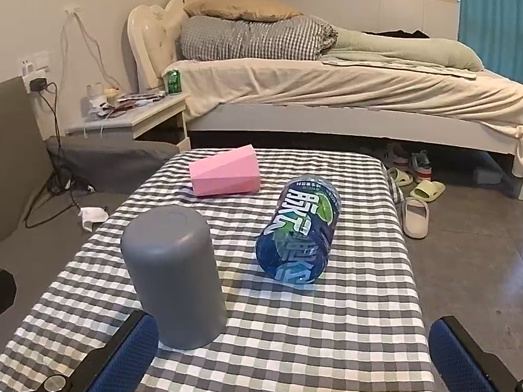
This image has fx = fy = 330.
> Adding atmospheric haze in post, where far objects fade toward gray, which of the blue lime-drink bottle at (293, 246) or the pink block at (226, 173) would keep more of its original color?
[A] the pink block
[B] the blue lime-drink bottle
[B] the blue lime-drink bottle
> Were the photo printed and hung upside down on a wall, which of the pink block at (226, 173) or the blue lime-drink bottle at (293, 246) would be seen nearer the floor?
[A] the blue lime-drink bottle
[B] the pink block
[B] the pink block
